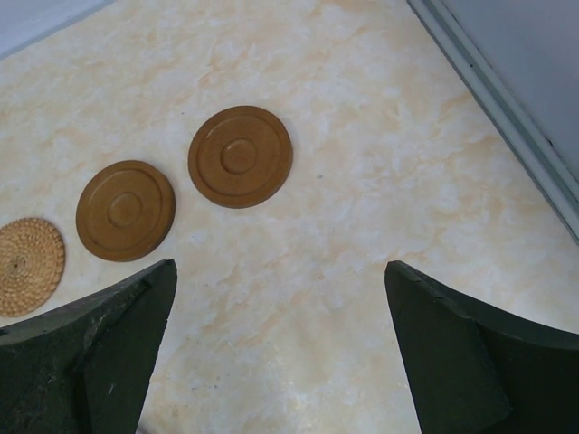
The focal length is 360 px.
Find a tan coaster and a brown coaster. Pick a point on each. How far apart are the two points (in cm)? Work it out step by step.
Tan coaster: at (31, 243), depth ≈ 38.0 cm
Brown coaster: at (240, 151), depth ≈ 36.3 cm
Difference across the image ≈ 24.9 cm
Depth difference = 38.0 - 36.3 = 1.7 cm
Total distance = √(difference across the image² + depth difference²) = √(24.9² + 1.7²) = 25.0 cm
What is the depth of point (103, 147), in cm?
40.3
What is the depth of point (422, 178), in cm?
33.3
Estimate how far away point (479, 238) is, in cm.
31.1
